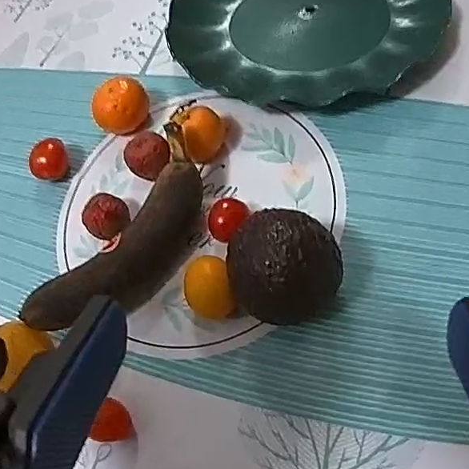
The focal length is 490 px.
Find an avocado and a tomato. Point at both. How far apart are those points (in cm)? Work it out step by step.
Avocado: at (282, 260), depth: about 23.3 cm
Tomato: at (229, 213), depth: about 28.6 cm
Offset across the image: about 3.7 cm
Depth offset = 28.6 - 23.3 = 5.3 cm
Distance = sqrt(offset across the image^2 + depth offset^2) = sqrt(3.7^2 + 5.3^2) = 6.5 cm
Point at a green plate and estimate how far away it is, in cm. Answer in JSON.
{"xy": [314, 18], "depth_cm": 40.0}
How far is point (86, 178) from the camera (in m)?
0.345
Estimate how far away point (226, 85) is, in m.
0.352
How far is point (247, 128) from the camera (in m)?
0.349
